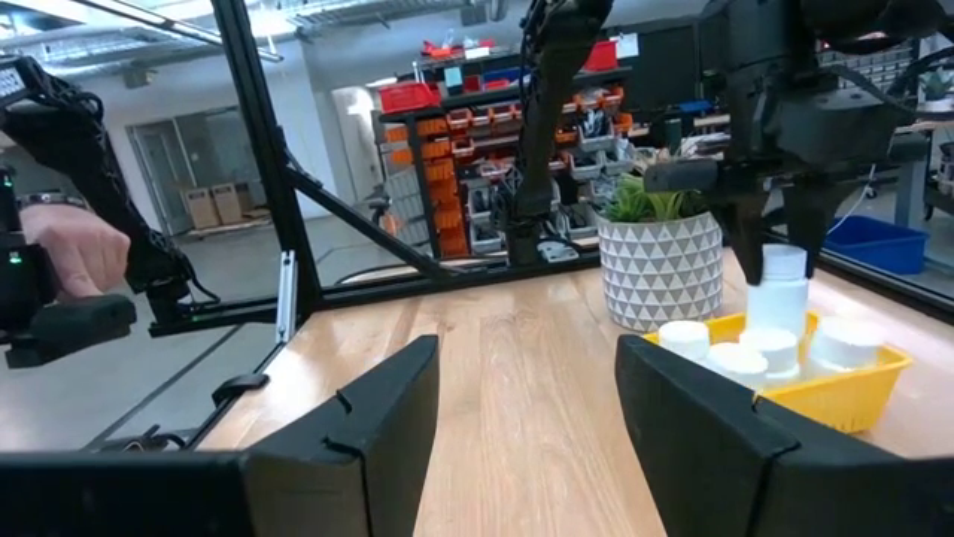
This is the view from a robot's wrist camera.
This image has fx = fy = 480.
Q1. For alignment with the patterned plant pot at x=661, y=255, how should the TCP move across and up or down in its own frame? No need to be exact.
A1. right by 0.17 meters and down by 0.10 meters

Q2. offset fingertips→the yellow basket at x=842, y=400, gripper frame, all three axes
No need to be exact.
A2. right by 0.23 meters, down by 0.14 meters and forward by 0.17 meters

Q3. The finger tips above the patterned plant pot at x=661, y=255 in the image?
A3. no

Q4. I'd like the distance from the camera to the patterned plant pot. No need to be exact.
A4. roughly 0.50 meters

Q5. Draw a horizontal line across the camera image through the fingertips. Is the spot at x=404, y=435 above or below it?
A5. below

